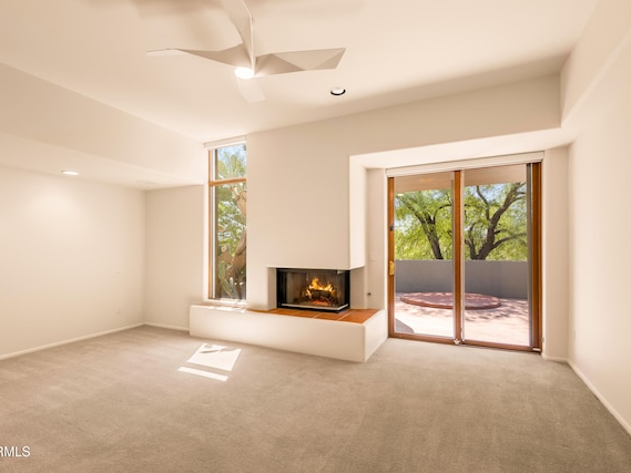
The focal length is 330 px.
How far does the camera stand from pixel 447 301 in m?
4.87

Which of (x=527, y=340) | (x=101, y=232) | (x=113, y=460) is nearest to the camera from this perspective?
(x=113, y=460)

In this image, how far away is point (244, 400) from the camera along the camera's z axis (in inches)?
118

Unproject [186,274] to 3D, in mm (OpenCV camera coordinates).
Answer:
(-2254, 659, 5709)

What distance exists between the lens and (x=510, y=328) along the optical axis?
181 inches

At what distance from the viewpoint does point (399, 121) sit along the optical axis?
4111mm

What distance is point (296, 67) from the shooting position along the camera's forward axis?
2.52m

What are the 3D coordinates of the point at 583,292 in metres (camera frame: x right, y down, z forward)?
(2.77, 0.59, 3.51)

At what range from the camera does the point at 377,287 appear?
198 inches

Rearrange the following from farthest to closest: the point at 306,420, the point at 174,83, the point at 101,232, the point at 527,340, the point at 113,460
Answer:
1. the point at 101,232
2. the point at 527,340
3. the point at 174,83
4. the point at 306,420
5. the point at 113,460

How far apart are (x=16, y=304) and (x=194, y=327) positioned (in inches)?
91.7

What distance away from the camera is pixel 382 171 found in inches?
200

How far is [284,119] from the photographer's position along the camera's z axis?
4548 millimetres

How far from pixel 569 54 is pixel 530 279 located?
8.62 feet

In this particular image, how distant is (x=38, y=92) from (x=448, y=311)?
222 inches

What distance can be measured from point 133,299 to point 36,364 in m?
2.04

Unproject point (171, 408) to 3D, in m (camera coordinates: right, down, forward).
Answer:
(-1.26, 1.49, 2.84)

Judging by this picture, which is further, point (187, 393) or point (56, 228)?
point (56, 228)

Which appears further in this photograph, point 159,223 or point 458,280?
point 159,223

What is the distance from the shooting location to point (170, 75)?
3350mm

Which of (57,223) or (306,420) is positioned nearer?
(306,420)

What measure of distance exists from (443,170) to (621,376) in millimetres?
3020

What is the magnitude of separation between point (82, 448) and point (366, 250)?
395cm
